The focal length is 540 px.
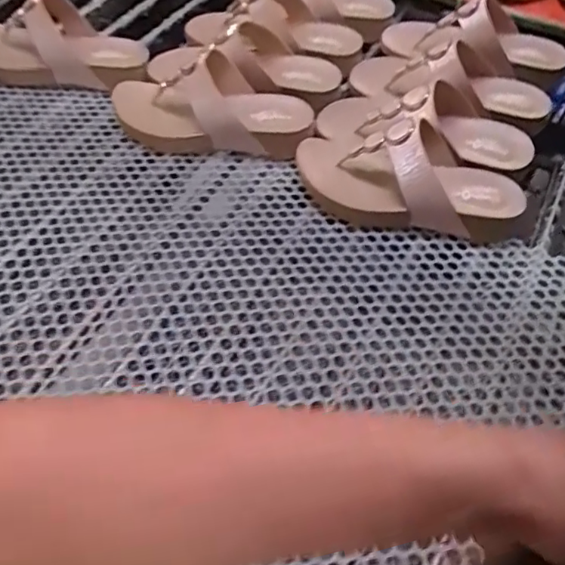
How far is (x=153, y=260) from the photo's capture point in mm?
528

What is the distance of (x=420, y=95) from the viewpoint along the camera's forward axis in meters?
0.561

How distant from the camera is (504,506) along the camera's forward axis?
8.95 inches

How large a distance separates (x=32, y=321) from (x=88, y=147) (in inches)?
8.97

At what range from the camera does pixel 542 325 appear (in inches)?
19.49

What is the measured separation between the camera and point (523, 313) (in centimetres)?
50.4

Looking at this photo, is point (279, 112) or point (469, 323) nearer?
point (469, 323)

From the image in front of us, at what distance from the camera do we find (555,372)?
18.44 inches

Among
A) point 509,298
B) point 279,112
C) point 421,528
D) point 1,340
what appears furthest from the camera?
point 279,112

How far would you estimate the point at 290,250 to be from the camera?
53.9 cm

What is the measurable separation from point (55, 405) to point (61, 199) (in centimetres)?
40.6

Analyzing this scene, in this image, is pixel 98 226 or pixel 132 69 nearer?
pixel 98 226

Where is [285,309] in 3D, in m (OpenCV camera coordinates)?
(0.003, 0.025, 0.500)

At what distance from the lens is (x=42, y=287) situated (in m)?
0.502

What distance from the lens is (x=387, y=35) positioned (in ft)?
2.349

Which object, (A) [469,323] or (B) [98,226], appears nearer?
(A) [469,323]

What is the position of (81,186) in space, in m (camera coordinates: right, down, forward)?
(-0.216, -0.102, 0.576)

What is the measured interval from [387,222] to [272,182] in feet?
0.440

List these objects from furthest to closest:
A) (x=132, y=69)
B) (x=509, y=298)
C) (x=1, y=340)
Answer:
(x=132, y=69) → (x=509, y=298) → (x=1, y=340)

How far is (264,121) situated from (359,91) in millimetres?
151

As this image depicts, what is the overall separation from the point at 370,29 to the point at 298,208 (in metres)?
0.342

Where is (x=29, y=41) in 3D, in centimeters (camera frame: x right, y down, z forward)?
(-33.1, -31.6, 70.3)

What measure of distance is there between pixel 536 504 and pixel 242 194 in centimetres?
42.8
